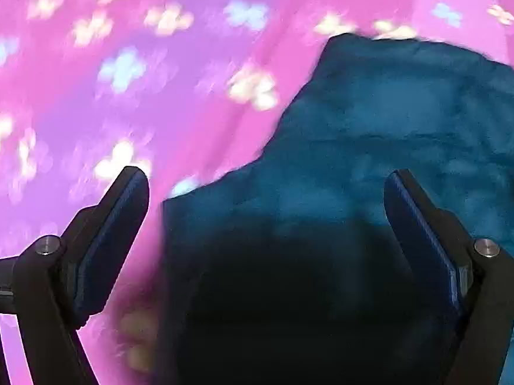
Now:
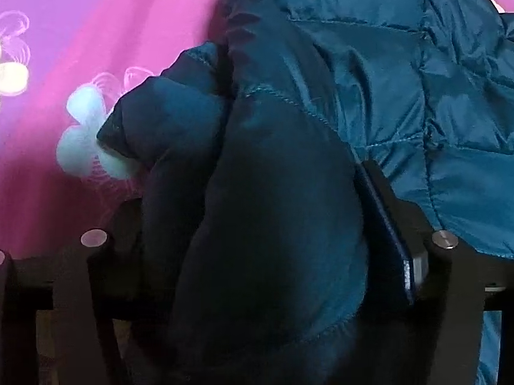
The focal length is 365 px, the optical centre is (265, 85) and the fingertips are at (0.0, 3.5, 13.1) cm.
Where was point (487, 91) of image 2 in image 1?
[513, 184]
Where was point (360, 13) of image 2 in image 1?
[386, 127]
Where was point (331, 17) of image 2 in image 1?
[358, 135]
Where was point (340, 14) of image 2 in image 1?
[366, 131]
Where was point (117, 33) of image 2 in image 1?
[213, 143]
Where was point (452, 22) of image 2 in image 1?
[483, 121]
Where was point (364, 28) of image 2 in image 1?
[388, 140]
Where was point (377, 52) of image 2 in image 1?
[400, 159]
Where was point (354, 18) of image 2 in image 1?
[380, 133]
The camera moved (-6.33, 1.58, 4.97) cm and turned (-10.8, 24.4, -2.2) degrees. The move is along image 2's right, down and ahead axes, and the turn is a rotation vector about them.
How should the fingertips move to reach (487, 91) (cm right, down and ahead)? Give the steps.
Same point in image 1: (513, 184)
Lens distortion: noticeable, but triangulation still works here
Without the rotation = (513, 184) rotated by (10.8, -24.4, 2.2) degrees = (322, 107)
Parallax in x = 322 - 487 = -165 px
Pixels from centre = 322 - 265 = 57 px
Depth = (focal length * move right - pixels from centre * move ahead) / parallax = (365 * (-6.33) - 57 * 4.97) / (-165) = (-2310.45 - 283.29) / (-165) = -2593.74 / (-165) = 15.7 cm
Right of the camera ~ 11.0 cm
Down from the camera ~ 0.3 cm
Offset = (right, down, depth) - fingertips = (11.0, 0.3, 15.7) - (0.0, 3.5, 13.1) = (11.0, -3.2, 2.6) cm
Is that point where the fingertips would close? no
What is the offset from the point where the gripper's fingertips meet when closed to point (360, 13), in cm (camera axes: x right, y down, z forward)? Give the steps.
Same point in image 1: (386, 127)
Lens distortion: small
Without the rotation = (386, 127) rotated by (10.8, -24.4, 2.2) degrees = (225, 58)
Parallax in x = 225 - 360 = -135 px
Pixels from centre = 225 - 265 = -40 px
Depth = (focal length * move right - pixels from centre * move ahead) / parallax = (365 * (-6.33) - (-40) * 4.97) / (-135) = (-2310.45 - (-198.8)) / (-135) = -2111.65 / (-135) = 15.6 cm
Right of the camera ~ 4.2 cm
Down from the camera ~ -3.2 cm
Offset = (right, down, depth) - fingertips = (4.2, -3.2, 15.6) - (0.0, 3.5, 13.1) = (4.2, -6.7, 2.5) cm
Is that point where the fingertips would close? no
